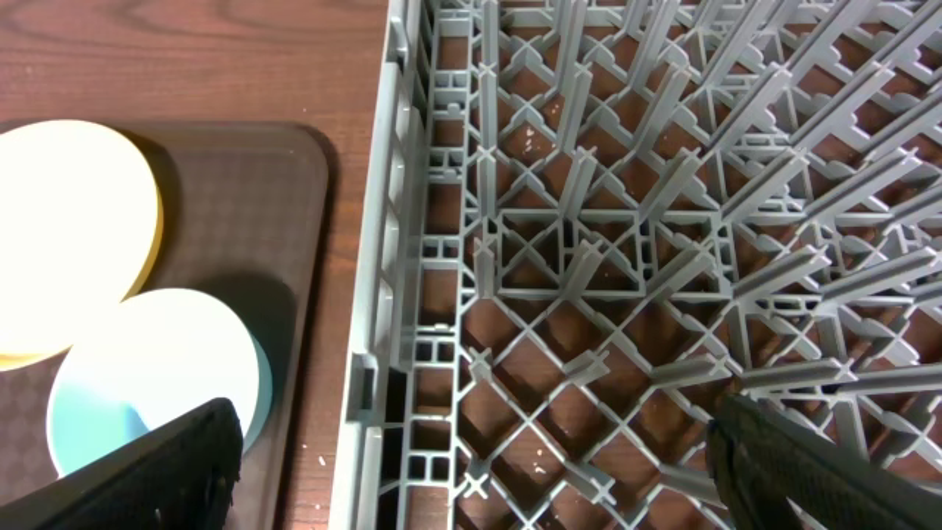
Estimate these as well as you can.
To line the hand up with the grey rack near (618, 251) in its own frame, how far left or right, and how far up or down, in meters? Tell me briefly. Move the gripper 0.09 m right and 0.05 m down.
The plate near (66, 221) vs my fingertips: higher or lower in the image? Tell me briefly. In the image, the plate near (66, 221) appears higher than the fingertips.
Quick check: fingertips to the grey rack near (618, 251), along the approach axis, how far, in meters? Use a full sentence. Moving straight along its axis, the tool tip reaches the level of the grey rack near (618, 251) after 0.20 m.
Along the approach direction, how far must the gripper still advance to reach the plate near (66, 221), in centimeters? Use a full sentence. The approach-axis offset between the TCP and the plate near (66, 221) is 26 cm.
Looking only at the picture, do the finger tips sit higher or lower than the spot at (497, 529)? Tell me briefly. In the picture, the finger tips appear higher than the spot at (497, 529).
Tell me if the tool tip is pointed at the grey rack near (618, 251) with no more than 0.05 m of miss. No.
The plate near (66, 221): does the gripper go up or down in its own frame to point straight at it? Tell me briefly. It's down in the gripper's frame.
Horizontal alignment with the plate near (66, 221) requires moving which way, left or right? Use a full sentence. Horizontally, the plate near (66, 221) is offset from the gripper to the left.
